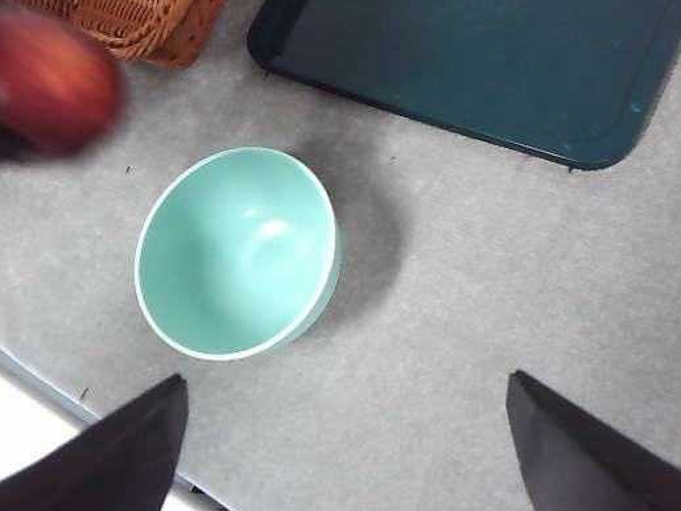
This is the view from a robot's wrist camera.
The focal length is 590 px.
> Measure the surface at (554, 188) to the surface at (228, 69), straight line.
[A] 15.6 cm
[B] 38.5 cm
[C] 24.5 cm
[C]
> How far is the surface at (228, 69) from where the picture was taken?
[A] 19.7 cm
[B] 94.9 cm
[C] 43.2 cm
[C]
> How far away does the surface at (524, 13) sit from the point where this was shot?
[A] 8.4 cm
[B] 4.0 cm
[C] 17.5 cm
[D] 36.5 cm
[D]
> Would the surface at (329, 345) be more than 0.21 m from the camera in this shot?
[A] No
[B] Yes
[B]
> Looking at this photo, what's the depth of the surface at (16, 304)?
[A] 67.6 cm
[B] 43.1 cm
[B]
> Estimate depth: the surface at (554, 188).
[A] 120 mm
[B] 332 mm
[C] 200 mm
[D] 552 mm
[B]
